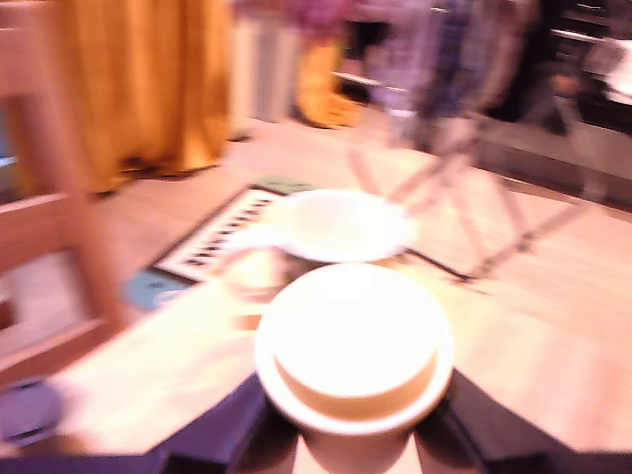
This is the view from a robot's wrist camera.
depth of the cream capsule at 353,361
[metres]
0.086 metres
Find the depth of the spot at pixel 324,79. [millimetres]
2486 millimetres
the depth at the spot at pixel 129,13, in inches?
59.7 inches
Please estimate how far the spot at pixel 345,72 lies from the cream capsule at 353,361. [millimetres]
2687 millimetres
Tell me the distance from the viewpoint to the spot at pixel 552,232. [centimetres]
190.3 centimetres
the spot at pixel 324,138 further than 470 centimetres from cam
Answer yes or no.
No
